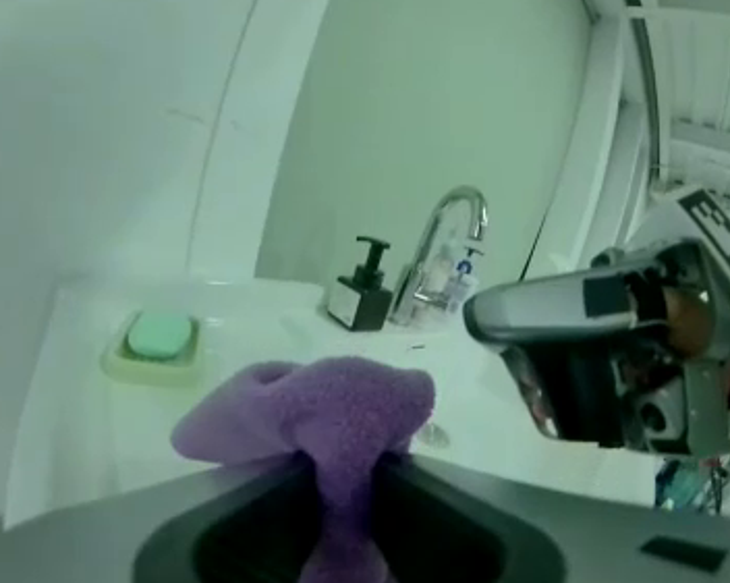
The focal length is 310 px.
shallower of the point at column 164, row 395 and the point at column 187, row 328: the point at column 164, row 395
farther from camera (the point at column 598, row 86 vs the point at column 504, row 314): the point at column 598, row 86
3D dist the point at column 511, row 181 to the point at column 504, row 314: 121.1cm
depth reading for the point at column 511, row 181: 114.8cm
the point at column 258, row 210 range from camera: 39.7cm
the point at column 301, row 438 distance from lens: 10.0cm
Euclidean the point at column 164, row 395–the point at column 598, row 86: 214.1cm
